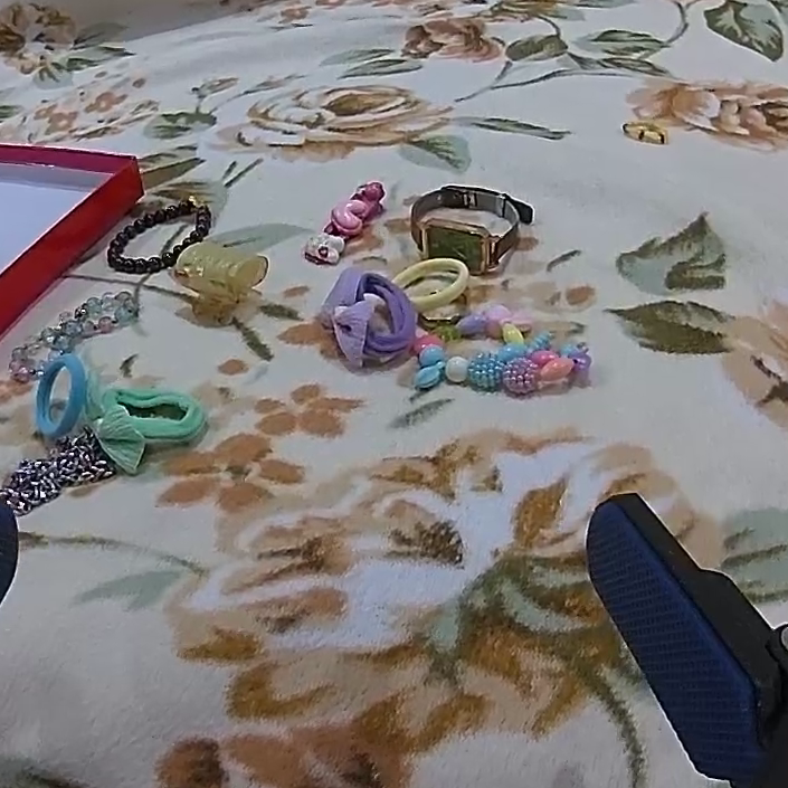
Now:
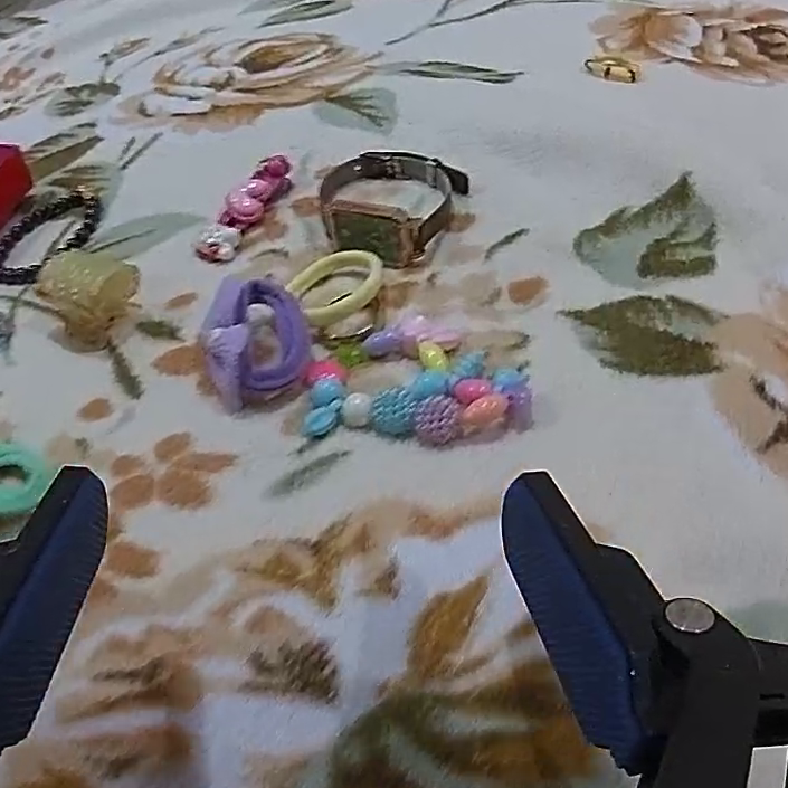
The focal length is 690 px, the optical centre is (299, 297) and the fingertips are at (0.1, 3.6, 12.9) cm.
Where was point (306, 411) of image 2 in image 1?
[416, 370]
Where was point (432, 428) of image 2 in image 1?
[517, 381]
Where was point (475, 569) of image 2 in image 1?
[557, 474]
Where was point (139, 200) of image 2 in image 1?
[244, 212]
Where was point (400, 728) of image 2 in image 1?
[511, 581]
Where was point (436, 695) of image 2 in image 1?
[535, 558]
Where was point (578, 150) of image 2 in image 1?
[617, 195]
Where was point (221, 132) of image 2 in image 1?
[317, 162]
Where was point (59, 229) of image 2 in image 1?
[172, 231]
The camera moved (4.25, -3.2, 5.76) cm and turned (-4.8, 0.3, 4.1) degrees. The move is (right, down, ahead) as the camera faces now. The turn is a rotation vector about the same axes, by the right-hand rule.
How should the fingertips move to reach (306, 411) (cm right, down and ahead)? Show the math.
In image 1: (416, 370)
Lens distortion: small
Without the rotation = (416, 370) rotated by (4.8, -0.3, -4.1) degrees = (415, 304)
Disparity in x = 415 − 306 = 109 px
Pixels from centre = 415 − 299 = 116 px
Depth = (focal length × move right − pixels from centre × move ahead) ÷ disparity = (690 × 4.25 − 116 × 5.76) ÷ 109 = (2932.5 − 668.16) ÷ 109 = 2264.34 ÷ 109 = 20.8 cm
Right of the camera = (x − centre x) × depth ÷ focal length = (306 − 299) × 20.8 ÷ 690 = 0.2 cm
Down from the camera = (y − centre y) × depth ÷ focal length = (411 − 297) × 20.8 ÷ 690 = 3.4 cm
From the fingertips = (right, down, depth) − fingertips = (0.2, 3.4, 20.8) − (0.1, 3.6, 12.9) = (0.1, -0.2, 7.9) cm
Would closing now pinch that exact spot? no
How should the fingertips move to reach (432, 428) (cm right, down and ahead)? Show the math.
In image 1: (517, 381)
Lens distortion: small
Without the rotation = (517, 381) rotated by (4.8, -0.3, -4.1) degrees = (515, 307)
Disparity in y = 307 − 428 = -121 px
Pixels from centre = 307 − 297 = 10 px
Depth = (focal length × move down − pixels from centre × move ahead) ÷ disparity = (690 × (-3.2) − 10 × 5.76) ÷ (-121) = (-2208 − 57.6) ÷ (-121) = -2265.6 ÷ (-121) = 18.7 cm
Right of the camera ≈ 3.7 cm
Down from the camera ≈ 3.7 cm
From the fingertips = (right, down, depth) − fingertips = (3.7, 3.7, 18.7) − (0.1, 3.6, 12.9) = (3.6, 0.1, 5.8) cm
Would closing now pinch that exact spot? no
